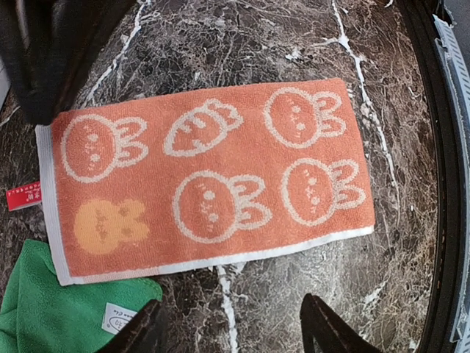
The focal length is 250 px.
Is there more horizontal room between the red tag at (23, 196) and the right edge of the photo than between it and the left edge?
yes

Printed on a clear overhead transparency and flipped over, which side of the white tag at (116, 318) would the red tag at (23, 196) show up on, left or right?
right

